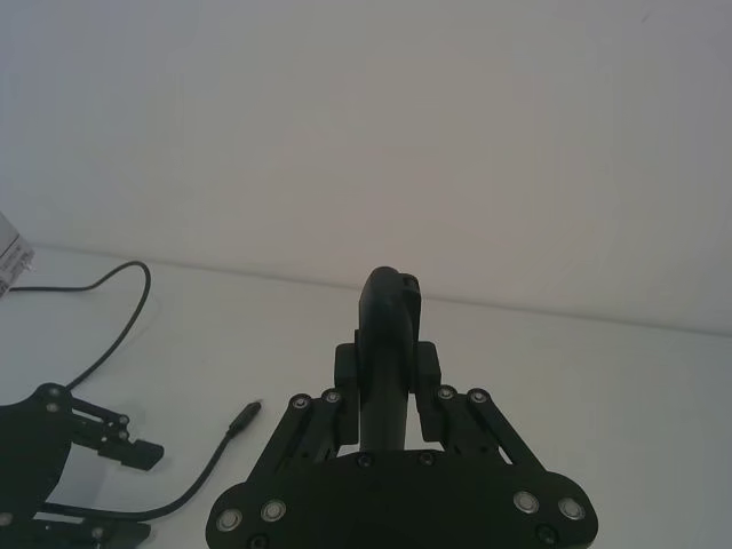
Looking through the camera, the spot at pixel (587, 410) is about 15.1 inches away.
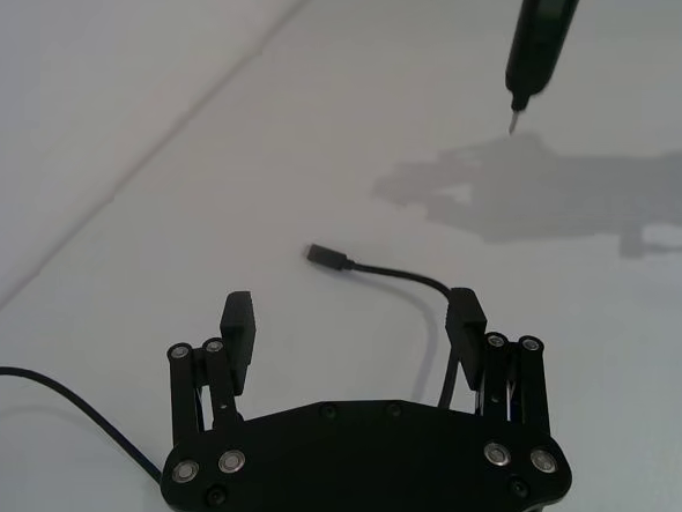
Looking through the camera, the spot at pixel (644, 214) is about 10.9 inches away.
